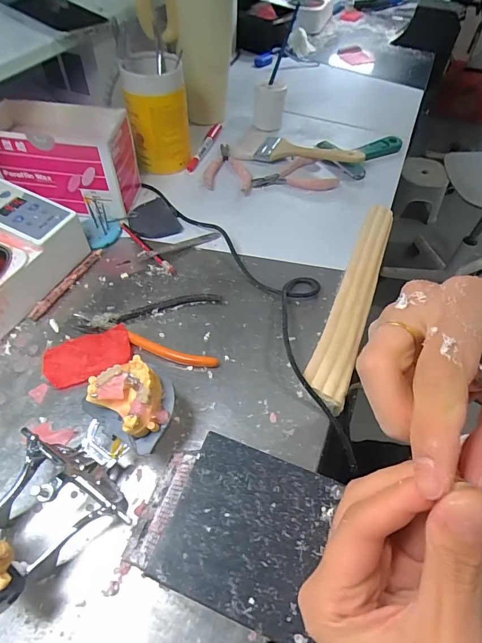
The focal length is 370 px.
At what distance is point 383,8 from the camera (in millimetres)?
1099

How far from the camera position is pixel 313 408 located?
342mm

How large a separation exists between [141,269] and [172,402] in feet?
0.66

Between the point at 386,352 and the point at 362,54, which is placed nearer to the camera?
the point at 386,352

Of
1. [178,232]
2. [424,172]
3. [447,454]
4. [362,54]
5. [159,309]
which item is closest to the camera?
[447,454]

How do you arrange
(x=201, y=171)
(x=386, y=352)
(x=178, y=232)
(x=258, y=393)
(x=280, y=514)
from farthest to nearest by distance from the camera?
(x=201, y=171) > (x=178, y=232) > (x=258, y=393) > (x=280, y=514) > (x=386, y=352)

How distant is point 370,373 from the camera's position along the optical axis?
154 millimetres

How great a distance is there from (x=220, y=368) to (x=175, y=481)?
112 millimetres

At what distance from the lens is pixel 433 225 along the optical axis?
1.73 meters

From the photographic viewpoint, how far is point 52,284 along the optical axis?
408mm

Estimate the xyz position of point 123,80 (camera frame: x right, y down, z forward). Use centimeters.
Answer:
(-14.5, -29.8, 46.3)

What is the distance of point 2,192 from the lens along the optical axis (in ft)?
1.33

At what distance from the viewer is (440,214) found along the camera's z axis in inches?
67.63

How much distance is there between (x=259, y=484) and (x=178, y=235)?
0.34 metres

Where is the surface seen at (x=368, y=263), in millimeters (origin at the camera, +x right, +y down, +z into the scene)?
(154, -70, 453)

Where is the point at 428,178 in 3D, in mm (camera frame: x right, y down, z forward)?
(829, -634, 1655)

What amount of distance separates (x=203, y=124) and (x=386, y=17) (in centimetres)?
79.6

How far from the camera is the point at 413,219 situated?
5.759 feet

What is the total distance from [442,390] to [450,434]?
15 mm

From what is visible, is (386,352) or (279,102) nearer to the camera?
(386,352)

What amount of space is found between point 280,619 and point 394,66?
1030 mm

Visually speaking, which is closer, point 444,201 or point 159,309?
point 159,309

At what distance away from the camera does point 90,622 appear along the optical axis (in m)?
0.24
